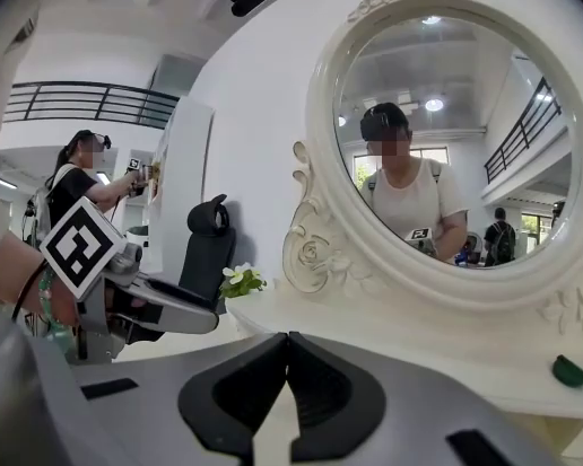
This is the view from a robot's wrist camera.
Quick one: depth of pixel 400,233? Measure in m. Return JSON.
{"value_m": 0.234}

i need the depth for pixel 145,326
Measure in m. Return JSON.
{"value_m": 0.122}

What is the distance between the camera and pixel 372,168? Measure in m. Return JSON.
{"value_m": 0.270}

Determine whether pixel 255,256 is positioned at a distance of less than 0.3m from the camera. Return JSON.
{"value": false}

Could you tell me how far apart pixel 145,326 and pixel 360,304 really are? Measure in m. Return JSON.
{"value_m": 0.292}

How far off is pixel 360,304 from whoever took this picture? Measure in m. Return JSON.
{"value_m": 0.253}

